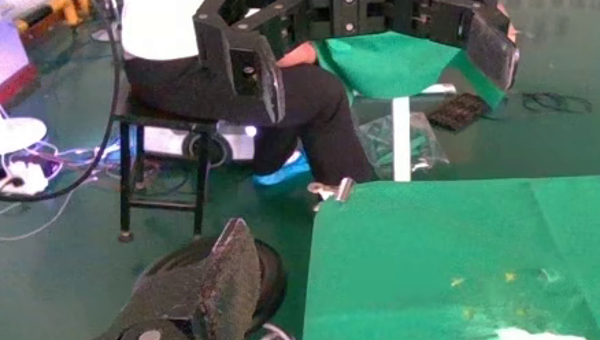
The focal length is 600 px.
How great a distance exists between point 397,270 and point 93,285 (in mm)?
1485

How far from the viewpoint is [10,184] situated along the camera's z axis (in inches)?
99.70

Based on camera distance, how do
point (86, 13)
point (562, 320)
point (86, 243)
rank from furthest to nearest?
point (86, 13), point (86, 243), point (562, 320)

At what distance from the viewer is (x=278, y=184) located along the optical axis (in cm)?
251.4

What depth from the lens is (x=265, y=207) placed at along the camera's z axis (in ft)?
7.802

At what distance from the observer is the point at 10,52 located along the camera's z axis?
3355 mm

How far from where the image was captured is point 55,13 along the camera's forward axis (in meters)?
4.192

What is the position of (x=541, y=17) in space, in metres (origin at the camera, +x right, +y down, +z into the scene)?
(1.526, -0.974, 3.622)

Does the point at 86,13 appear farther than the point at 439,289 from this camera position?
Yes

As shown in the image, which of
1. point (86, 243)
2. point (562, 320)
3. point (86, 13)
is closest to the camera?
point (562, 320)

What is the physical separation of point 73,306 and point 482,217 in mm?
1491

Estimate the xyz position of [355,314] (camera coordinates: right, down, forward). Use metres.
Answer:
(0.068, 0.174, 0.713)

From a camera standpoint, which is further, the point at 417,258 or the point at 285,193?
the point at 285,193

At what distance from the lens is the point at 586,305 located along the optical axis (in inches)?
26.26

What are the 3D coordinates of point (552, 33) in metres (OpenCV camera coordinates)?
(1.493, -0.815, 3.376)

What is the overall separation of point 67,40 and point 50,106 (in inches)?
41.39

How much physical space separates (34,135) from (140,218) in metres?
0.793

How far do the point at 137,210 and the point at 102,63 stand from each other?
1.615 metres

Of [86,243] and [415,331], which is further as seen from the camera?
[86,243]

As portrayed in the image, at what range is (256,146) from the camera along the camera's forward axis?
8.245 feet

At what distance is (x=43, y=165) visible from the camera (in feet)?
8.717

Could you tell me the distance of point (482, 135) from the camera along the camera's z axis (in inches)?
98.93

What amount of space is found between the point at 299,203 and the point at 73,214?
2.719 feet
